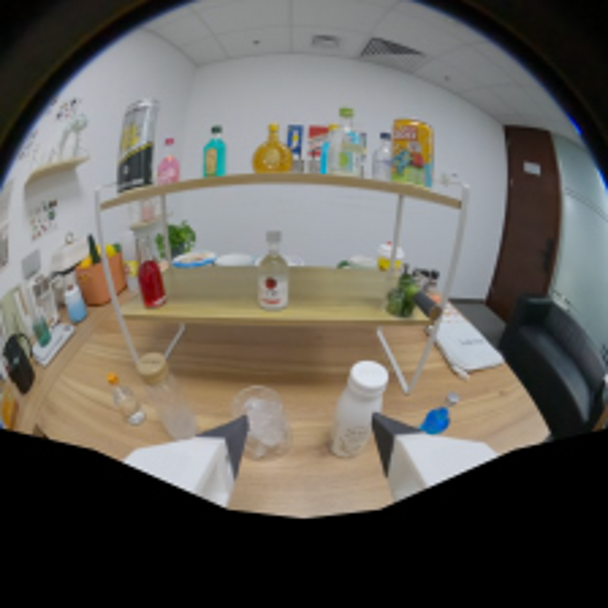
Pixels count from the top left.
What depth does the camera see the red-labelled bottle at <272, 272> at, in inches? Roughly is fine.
11
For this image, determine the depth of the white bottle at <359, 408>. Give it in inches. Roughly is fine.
9
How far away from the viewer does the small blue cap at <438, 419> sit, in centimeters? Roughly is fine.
26
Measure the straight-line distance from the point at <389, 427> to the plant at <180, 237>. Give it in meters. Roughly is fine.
1.55
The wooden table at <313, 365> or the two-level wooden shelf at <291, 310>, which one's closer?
two-level wooden shelf
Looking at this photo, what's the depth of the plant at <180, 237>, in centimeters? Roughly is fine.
131
